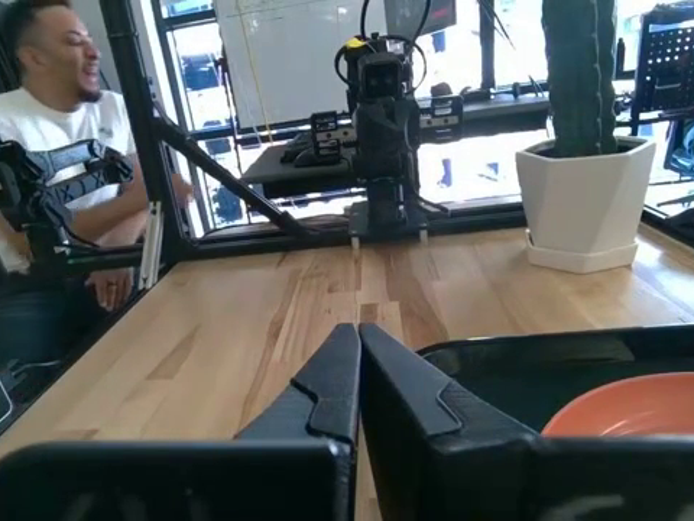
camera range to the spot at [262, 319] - 55 cm.
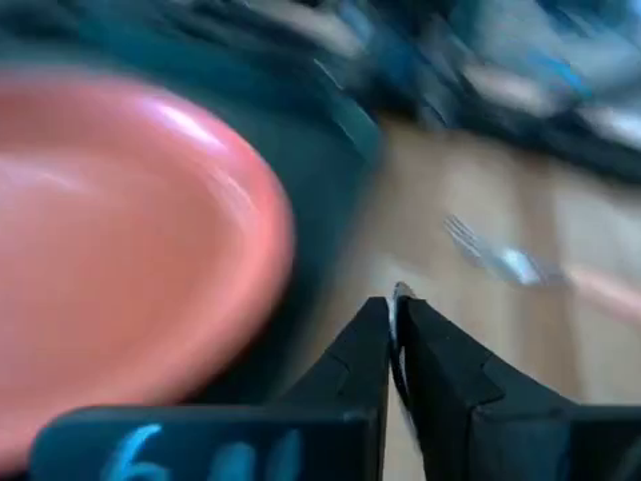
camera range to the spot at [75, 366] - 20 cm.
